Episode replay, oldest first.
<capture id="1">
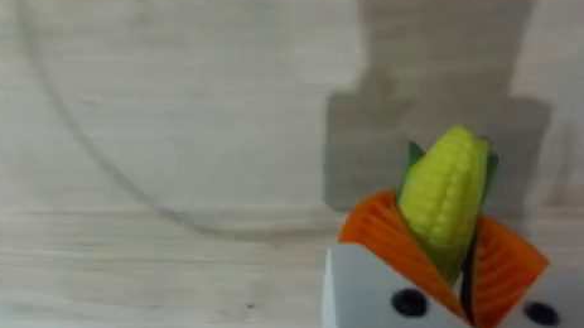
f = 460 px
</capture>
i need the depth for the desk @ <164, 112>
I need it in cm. 25.0cm
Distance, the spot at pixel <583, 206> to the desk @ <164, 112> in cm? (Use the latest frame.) 23.1cm
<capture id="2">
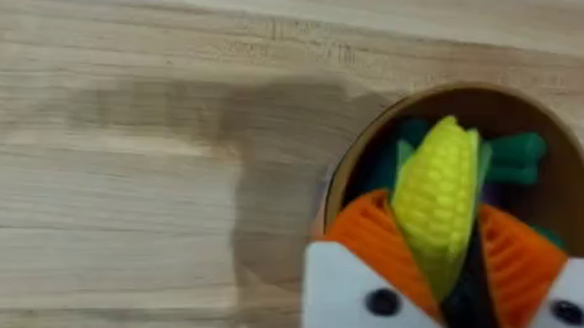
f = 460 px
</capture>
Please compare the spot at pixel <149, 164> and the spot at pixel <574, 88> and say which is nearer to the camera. the spot at pixel <149, 164>
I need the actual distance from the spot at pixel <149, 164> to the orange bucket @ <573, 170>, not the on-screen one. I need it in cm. 23.2cm
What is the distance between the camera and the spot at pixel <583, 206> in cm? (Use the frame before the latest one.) 24.1cm
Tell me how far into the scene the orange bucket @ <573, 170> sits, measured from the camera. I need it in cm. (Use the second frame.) 22.4cm
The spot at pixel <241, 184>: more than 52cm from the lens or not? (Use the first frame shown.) no
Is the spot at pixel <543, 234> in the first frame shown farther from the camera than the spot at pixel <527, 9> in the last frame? no
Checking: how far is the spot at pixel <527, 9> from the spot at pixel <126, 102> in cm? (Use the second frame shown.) 28.1cm
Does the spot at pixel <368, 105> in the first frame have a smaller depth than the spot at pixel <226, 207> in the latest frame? yes
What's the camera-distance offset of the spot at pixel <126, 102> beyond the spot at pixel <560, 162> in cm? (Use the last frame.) 5.4cm
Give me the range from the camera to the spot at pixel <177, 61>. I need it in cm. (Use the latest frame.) 28.6cm
